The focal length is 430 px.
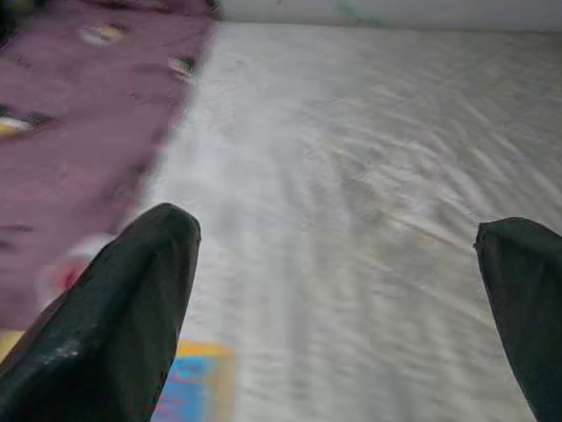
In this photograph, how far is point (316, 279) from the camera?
0.468 meters

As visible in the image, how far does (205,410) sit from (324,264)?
0.203 m

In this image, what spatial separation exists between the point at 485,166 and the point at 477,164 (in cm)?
1.3

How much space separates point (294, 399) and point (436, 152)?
0.498m

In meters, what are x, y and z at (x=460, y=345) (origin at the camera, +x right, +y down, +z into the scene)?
(0.172, 0.129, 0.400)

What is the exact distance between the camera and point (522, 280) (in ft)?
0.267

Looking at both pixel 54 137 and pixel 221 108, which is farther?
pixel 221 108

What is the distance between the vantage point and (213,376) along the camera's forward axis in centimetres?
37.2

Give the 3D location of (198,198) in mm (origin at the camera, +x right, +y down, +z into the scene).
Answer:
(-111, -17, 583)

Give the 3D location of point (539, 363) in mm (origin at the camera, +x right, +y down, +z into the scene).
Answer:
(48, 28, 76)

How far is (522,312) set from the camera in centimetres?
8.2

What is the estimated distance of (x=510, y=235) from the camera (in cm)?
8.8

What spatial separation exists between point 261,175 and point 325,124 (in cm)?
20.5

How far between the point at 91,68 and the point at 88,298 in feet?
3.134

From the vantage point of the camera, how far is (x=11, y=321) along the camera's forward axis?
0.371 m

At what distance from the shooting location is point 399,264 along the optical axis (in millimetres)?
487

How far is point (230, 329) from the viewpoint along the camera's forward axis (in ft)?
1.352

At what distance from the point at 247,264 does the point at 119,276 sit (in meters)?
0.419

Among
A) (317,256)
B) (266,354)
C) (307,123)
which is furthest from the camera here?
(307,123)

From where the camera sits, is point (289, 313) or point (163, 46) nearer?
point (289, 313)

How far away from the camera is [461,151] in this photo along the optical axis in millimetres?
706

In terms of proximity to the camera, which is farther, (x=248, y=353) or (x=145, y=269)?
(x=248, y=353)

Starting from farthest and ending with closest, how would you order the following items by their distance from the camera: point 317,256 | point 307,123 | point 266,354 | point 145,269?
1. point 307,123
2. point 317,256
3. point 266,354
4. point 145,269
